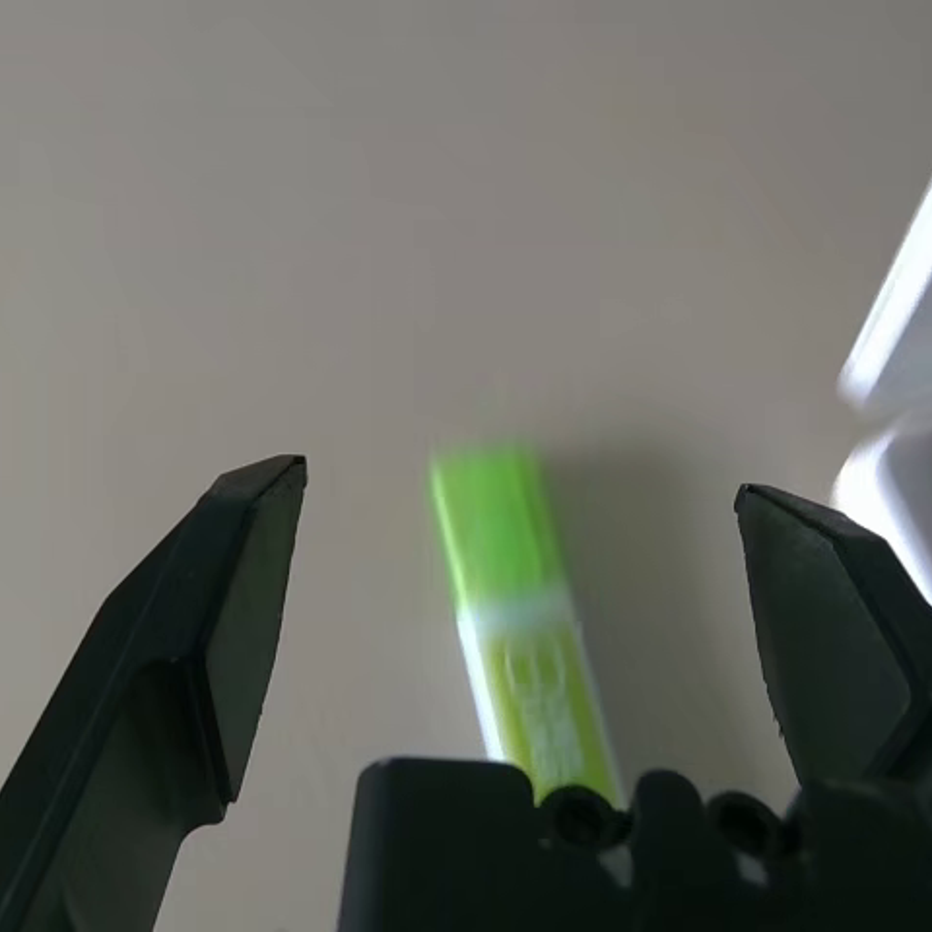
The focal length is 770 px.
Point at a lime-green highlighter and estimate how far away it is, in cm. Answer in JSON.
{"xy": [538, 707], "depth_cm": 15.1}
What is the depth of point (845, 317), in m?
0.20
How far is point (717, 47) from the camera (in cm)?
22.8
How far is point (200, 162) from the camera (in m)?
0.21
